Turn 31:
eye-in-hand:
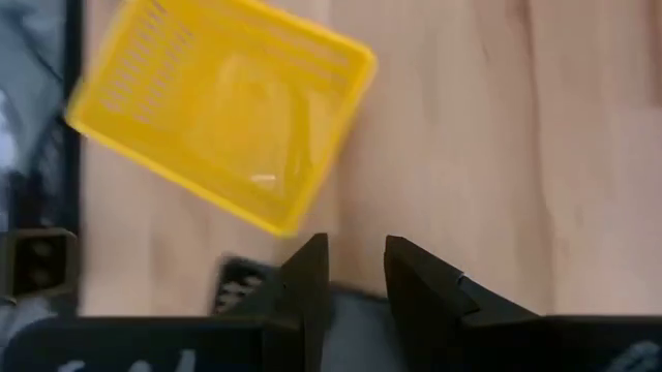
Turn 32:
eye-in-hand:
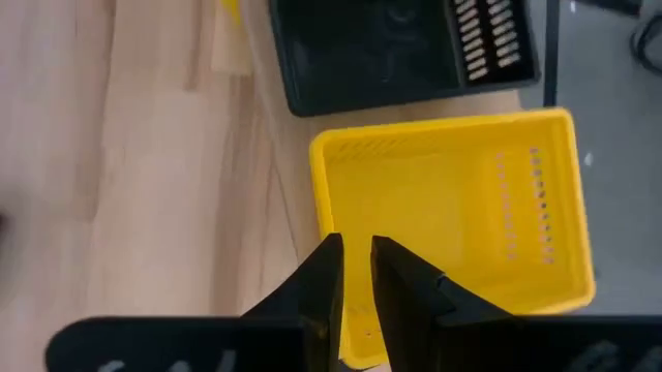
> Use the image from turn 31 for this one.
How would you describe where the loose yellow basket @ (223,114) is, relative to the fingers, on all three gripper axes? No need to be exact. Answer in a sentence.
Shift 88 mm left, 20 mm up and 152 mm forward.
